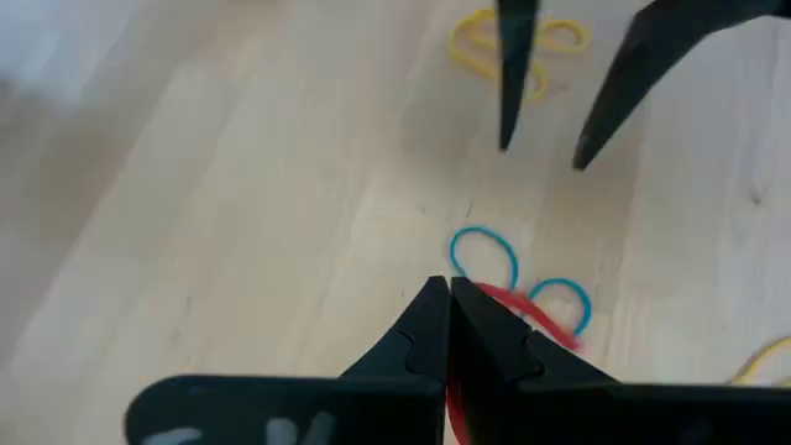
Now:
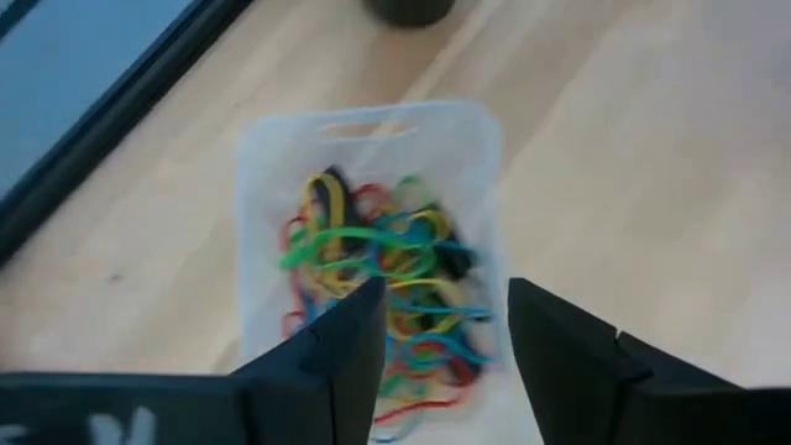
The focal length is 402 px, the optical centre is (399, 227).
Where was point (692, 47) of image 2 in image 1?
[273, 75]
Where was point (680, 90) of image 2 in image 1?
[263, 132]
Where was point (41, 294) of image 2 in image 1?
out of view
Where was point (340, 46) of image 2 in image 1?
out of view
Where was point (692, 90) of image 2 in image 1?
[279, 127]
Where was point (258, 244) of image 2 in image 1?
out of view
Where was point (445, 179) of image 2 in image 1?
out of view
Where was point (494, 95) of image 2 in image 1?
[16, 216]
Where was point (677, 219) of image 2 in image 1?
[277, 304]
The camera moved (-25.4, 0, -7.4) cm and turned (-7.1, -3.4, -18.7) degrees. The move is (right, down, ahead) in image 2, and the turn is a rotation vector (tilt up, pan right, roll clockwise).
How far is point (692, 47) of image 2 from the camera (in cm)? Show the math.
In image 1: (273, 75)
Lens distortion: small
With the camera's turn undone = (273, 75) rotated by (7.1, 3.4, 18.7) degrees = (357, -13)
Shift in x = 357 - 692 = -335 px
Pixels from centre = 357 - 399 = -42 px
Depth = (focal length * move right - pixels from centre * move ahead) / shift = (402 * (-25.4) - (-42) * (-7.4)) / (-335) = (-10210.8 - 310.8) / (-335) = -10521.6 / (-335) = 31.4 cm
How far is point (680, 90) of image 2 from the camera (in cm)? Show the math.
In image 1: (263, 132)
Lens distortion: small
With the camera's turn undone = (263, 132) rotated by (7.1, 3.4, 18.7) degrees = (330, 44)
Shift in x = 330 - 680 = -350 px
Pixels from centre = 330 - 399 = -69 px
Depth = (focal length * move right - pixels from centre * move ahead) / shift = (402 * (-25.4) - (-69) * (-7.4)) / (-350) = (-10210.8 - 510.6) / (-350) = -10721.4 / (-350) = 30.6 cm
